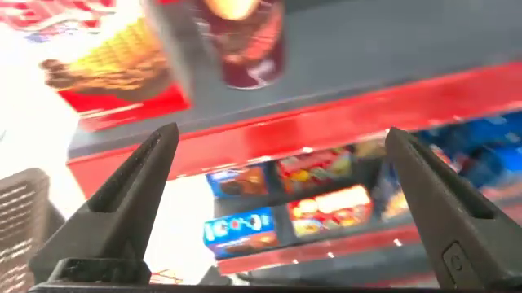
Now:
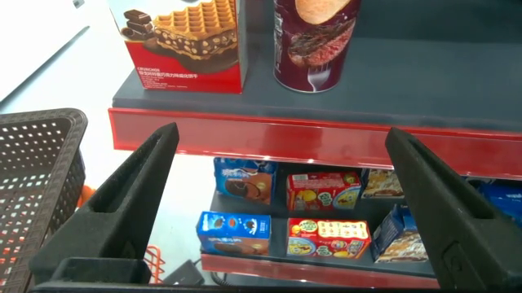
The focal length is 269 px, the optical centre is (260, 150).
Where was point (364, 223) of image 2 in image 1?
[361, 187]
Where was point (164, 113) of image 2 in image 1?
[120, 151]
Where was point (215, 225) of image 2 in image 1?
[220, 231]
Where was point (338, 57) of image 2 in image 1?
[277, 43]
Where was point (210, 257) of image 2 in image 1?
[227, 261]
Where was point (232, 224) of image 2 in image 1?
[235, 226]
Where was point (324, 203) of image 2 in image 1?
[319, 178]
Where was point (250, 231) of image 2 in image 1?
[254, 227]
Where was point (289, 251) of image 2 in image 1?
[298, 234]
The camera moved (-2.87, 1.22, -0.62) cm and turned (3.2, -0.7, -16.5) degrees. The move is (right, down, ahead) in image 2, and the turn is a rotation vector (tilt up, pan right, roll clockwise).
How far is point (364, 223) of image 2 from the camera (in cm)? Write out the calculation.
Same point in image 1: (361, 187)
Lens distortion: small
With the camera's turn undone = (361, 187) rotated by (-3.2, 0.7, 16.5) degrees = (349, 231)
Disparity in x = 349 - 364 = -15 px
Pixels from centre = 349 - 260 = 89 px
Depth = (focal length * move right - pixels from centre * move ahead) / disparity = (269 * (-2.87) - 89 * (-0.62)) / (-15) = (-772.03 - (-55.18)) / (-15) = -716.85 / (-15) = 47.8 cm
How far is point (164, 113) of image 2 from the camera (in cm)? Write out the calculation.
Same point in image 1: (120, 151)
Lens distortion: small
With the camera's turn undone = (120, 151) rotated by (-3.2, 0.7, 16.5) degrees = (128, 127)
Disparity in x = 128 - 164 = -36 px
Pixels from centre = 128 - 260 = -132 px
Depth = (focal length * move right - pixels from centre * move ahead) / disparity = (269 * (-2.87) - (-132) * (-0.62)) / (-36) = (-772.03 - 81.84) / (-36) = -853.87 / (-36) = 23.7 cm
